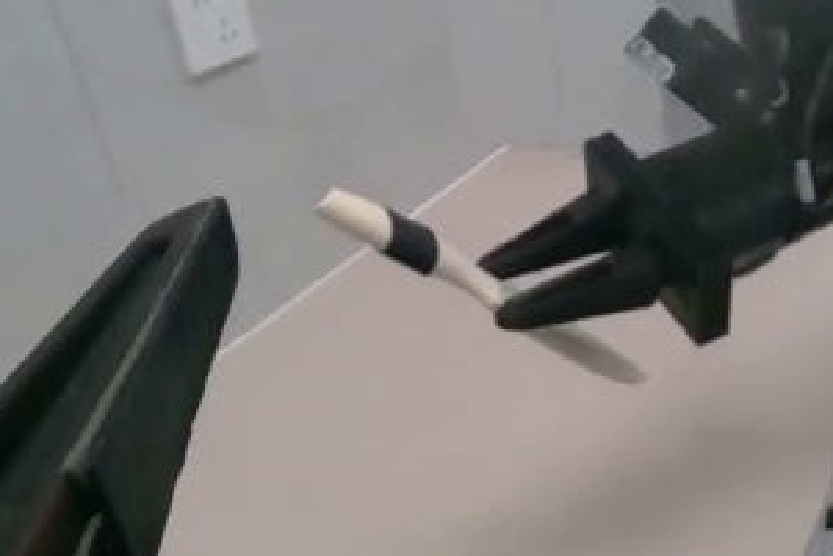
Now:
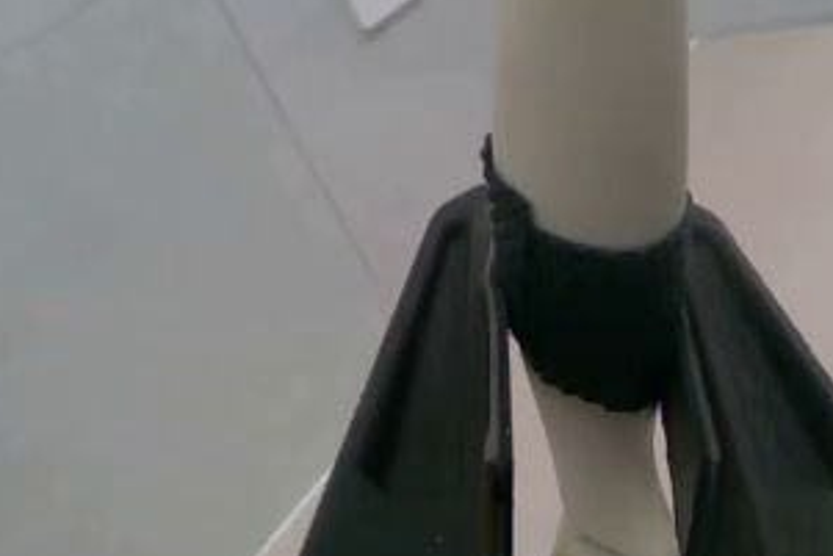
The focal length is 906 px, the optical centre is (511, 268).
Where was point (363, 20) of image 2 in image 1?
[193, 67]
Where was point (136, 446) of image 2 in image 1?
out of view
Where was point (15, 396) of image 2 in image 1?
out of view
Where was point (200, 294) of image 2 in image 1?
out of view
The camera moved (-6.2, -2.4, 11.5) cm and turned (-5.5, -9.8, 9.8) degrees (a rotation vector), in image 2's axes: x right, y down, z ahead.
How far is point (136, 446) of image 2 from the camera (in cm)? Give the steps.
In image 1: out of view, so can't triangulate
Depth by eye ≈ 58.5 cm
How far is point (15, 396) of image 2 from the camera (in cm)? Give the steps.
In image 1: out of view, so can't triangulate
Depth by eye ≈ 52.2 cm
